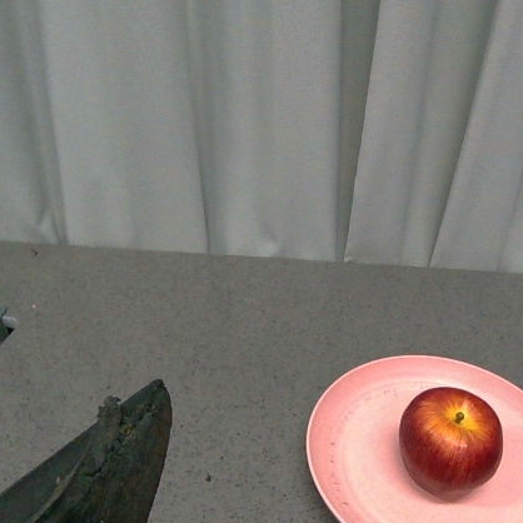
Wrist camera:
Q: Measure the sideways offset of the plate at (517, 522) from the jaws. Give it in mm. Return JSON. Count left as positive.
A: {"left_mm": -138}
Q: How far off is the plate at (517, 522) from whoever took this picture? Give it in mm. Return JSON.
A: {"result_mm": 388}
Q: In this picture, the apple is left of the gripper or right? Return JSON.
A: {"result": "right"}
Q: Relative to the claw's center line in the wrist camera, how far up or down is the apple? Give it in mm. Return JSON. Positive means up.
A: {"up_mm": -197}
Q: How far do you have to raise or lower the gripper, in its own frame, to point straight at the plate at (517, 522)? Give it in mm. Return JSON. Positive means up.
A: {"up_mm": -272}
